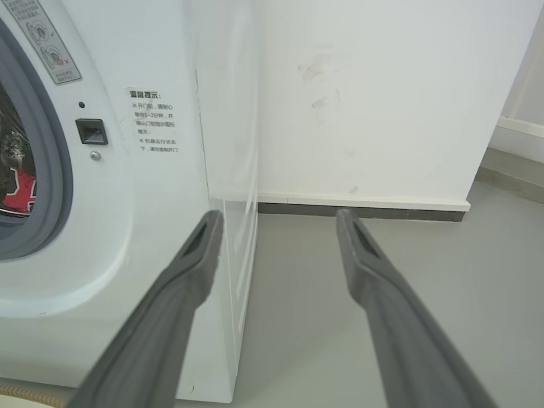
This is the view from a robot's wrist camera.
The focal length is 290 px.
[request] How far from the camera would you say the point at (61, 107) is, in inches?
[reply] 9
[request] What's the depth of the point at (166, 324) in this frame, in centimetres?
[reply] 7
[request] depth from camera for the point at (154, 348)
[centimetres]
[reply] 6
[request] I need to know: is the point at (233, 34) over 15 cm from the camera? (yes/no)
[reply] Yes
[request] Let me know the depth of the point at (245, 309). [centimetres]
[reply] 62
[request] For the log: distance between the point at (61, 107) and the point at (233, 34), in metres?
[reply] 0.21
